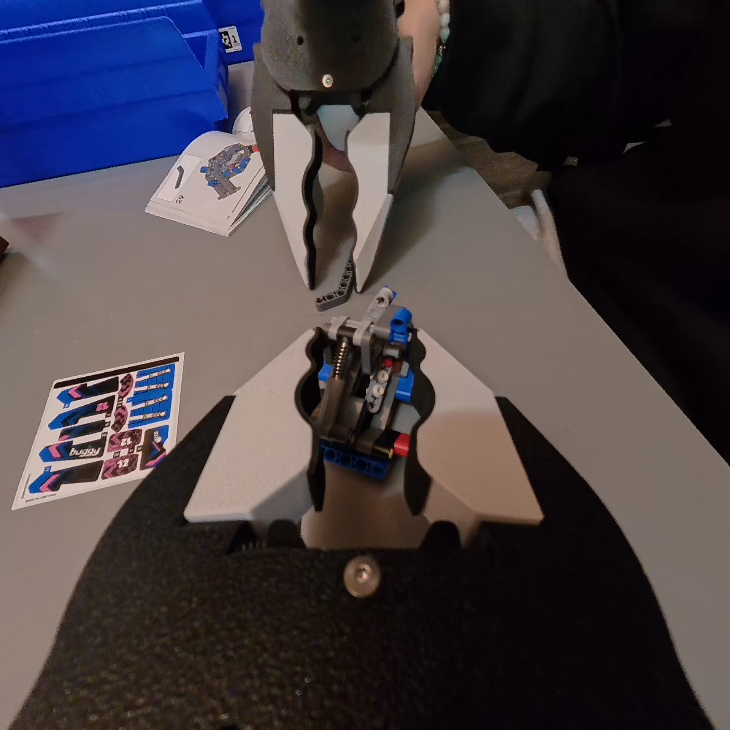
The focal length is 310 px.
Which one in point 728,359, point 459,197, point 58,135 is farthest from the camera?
point 58,135

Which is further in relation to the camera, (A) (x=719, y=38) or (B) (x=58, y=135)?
(B) (x=58, y=135)

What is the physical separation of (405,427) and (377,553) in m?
0.12

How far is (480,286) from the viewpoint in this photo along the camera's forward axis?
0.722ft

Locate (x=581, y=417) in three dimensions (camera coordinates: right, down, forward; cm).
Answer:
(11.8, 2.9, 16.8)

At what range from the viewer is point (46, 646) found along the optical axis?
132mm

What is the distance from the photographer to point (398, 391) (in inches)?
6.26

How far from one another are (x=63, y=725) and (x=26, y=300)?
324 millimetres

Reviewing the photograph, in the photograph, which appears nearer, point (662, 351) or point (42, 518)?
point (42, 518)

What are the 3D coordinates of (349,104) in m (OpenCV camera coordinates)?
(-0.009, -0.154, 0.181)

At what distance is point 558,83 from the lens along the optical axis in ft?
0.78

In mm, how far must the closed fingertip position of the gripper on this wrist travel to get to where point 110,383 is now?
174

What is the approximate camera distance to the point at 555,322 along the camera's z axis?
20.0 centimetres

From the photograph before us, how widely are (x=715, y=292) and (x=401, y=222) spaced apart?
207mm

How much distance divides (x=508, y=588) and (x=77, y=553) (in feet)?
0.66

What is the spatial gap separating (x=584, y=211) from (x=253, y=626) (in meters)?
0.33

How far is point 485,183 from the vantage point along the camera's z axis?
28.2 cm

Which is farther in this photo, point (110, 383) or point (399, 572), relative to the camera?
point (110, 383)

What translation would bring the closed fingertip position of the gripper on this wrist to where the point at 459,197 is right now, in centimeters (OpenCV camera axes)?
(8.4, -13.6, 12.1)

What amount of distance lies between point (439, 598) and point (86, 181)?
48.2cm

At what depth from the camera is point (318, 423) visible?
13.3 centimetres

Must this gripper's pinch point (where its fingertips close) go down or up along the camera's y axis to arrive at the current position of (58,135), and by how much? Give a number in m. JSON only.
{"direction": "up", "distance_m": 0.215}

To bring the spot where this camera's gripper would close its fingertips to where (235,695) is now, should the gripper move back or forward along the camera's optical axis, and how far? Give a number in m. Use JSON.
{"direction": "back", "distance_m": 0.114}

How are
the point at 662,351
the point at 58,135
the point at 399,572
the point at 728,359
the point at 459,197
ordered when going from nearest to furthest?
the point at 399,572, the point at 728,359, the point at 662,351, the point at 459,197, the point at 58,135

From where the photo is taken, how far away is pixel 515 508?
6.4cm

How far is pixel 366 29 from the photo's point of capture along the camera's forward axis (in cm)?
15.9

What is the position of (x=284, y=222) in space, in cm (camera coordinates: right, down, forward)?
(-5.3, -9.5, 20.4)
